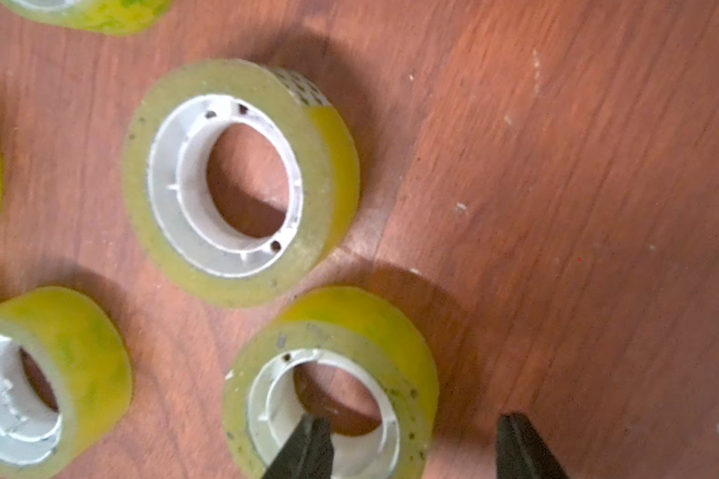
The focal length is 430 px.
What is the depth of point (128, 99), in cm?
10.8
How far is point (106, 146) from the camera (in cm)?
11.1
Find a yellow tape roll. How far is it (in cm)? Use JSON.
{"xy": [24, 437], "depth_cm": 11.7}
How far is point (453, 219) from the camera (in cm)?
9.9
